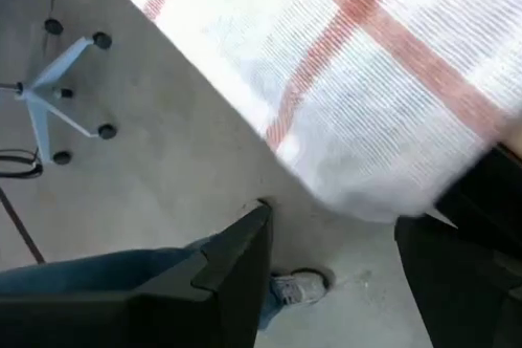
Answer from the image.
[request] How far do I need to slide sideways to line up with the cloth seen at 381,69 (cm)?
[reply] right: 0.9
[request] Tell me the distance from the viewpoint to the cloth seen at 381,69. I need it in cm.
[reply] 8.6
